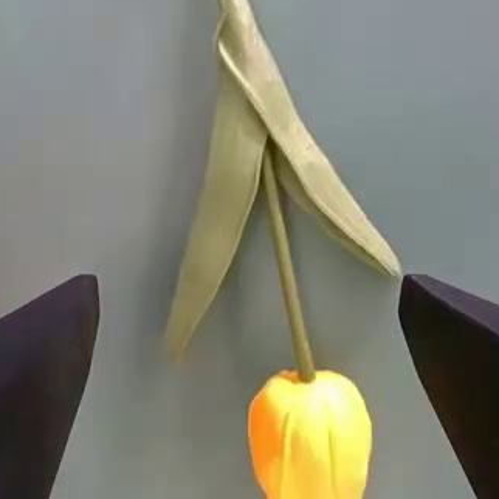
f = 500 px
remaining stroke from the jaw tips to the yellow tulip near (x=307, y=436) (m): 0.016
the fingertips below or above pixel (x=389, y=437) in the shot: above
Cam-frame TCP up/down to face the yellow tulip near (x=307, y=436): down
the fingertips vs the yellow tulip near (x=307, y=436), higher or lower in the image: higher
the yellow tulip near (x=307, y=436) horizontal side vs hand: right
